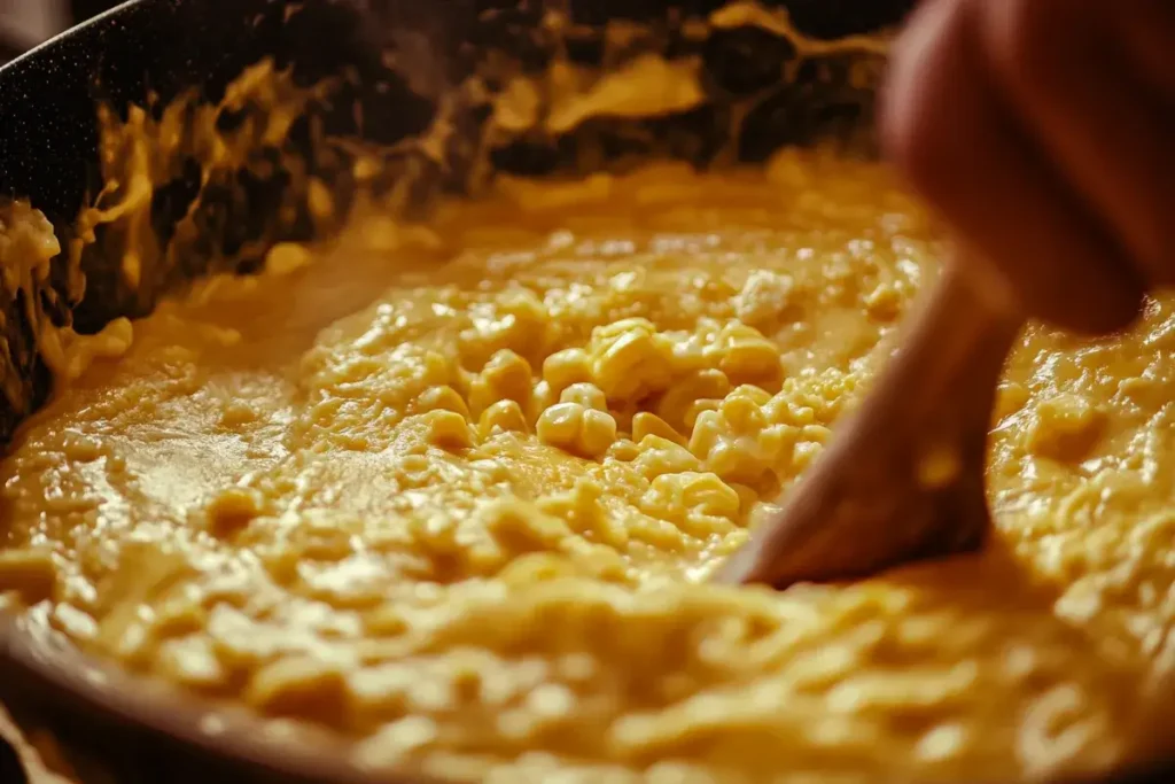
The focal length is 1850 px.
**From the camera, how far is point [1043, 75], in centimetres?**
It's roughly 31.4 centimetres from the lens.

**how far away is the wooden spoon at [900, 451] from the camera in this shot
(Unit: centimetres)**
Depth: 38.0 centimetres.

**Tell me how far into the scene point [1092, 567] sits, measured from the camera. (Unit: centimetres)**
It's 38.3 centimetres away.

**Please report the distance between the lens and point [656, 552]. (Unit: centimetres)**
Close to 42.2 centimetres.

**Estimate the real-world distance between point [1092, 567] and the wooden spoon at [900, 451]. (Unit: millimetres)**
About 47 millimetres.

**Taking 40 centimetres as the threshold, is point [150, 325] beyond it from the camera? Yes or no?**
yes

